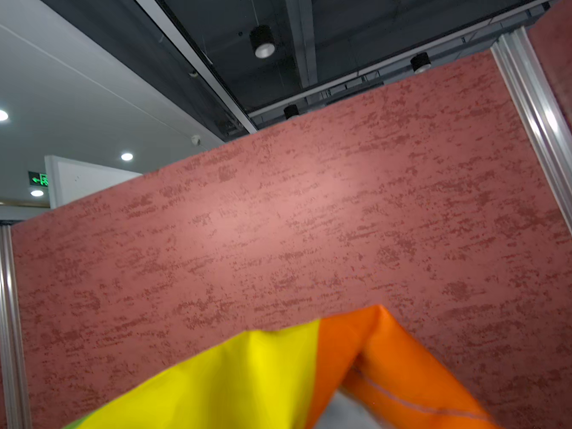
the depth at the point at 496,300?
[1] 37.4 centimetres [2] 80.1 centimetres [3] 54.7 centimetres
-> [3]
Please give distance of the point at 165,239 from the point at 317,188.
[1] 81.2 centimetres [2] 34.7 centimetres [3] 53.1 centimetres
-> [2]
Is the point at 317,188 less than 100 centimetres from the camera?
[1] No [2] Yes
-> [2]
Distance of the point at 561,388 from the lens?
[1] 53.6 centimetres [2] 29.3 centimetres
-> [1]
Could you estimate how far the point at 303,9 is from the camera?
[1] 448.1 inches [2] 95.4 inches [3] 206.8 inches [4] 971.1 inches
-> [2]
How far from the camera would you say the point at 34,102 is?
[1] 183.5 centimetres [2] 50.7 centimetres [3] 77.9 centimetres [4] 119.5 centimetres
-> [1]
